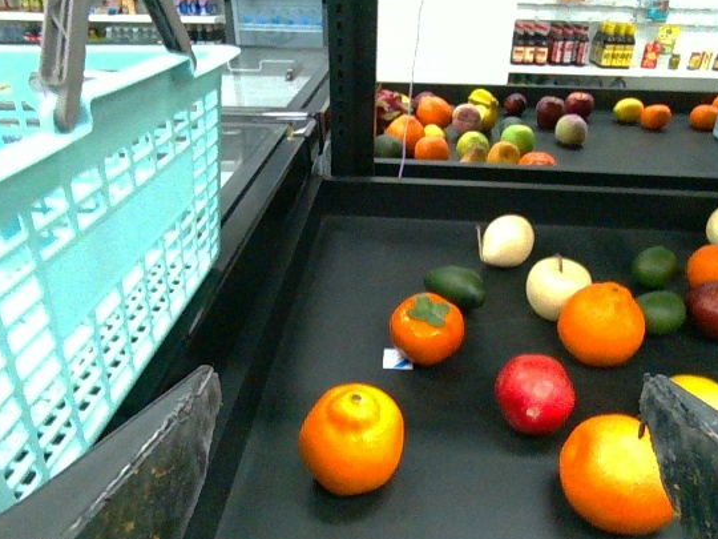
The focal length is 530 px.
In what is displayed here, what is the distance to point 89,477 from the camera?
0.071 metres

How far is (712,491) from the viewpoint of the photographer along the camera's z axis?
7.8 cm

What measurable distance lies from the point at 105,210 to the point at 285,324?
41.7cm

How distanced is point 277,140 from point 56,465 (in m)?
0.642

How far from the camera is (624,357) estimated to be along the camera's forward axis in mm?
602

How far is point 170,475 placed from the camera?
0.082 metres

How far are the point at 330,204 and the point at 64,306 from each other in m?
0.719

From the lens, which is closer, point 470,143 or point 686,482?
point 686,482

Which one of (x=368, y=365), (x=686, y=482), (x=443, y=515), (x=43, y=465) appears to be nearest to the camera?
(x=686, y=482)

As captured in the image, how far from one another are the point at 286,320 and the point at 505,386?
0.295 metres

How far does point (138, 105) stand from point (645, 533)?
48.6 centimetres

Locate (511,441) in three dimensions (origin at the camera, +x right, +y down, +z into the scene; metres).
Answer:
(0.152, 0.172, 0.521)

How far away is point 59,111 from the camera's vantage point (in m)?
0.243

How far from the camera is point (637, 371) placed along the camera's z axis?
1.990 feet

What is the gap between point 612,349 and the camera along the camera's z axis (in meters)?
0.594

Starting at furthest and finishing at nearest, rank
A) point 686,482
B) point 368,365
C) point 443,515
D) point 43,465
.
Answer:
point 368,365 > point 443,515 > point 43,465 > point 686,482

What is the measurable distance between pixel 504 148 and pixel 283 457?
899 mm

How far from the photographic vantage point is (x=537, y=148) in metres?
1.369

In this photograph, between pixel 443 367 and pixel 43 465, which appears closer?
pixel 43 465

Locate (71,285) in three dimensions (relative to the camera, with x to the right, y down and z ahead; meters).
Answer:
(-0.144, 0.008, 0.270)

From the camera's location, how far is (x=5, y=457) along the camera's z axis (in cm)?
23.6

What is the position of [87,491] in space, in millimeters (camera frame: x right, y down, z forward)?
(-35, 28, 68)

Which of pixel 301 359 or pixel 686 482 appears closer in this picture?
pixel 686 482
